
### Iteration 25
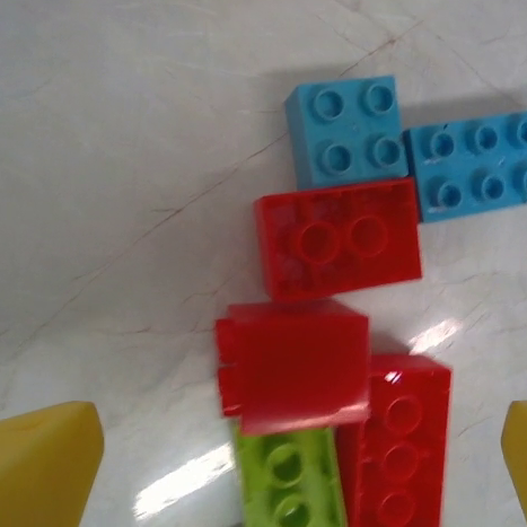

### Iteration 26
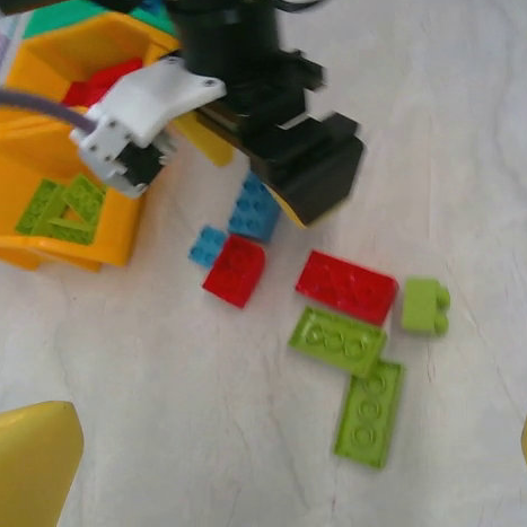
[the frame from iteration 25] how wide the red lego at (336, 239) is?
Width-wise, the red lego at (336, 239) comes in at 1.2 inches.
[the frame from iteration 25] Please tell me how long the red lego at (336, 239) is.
The estimate for the length of the red lego at (336, 239) is 1.9 inches.
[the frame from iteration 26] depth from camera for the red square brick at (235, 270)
From the lens, the red square brick at (235, 270) is about 13.2 inches away.
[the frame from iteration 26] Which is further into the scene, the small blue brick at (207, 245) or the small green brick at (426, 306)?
Between the small blue brick at (207, 245) and the small green brick at (426, 306), the more distant from the lens is the small blue brick.
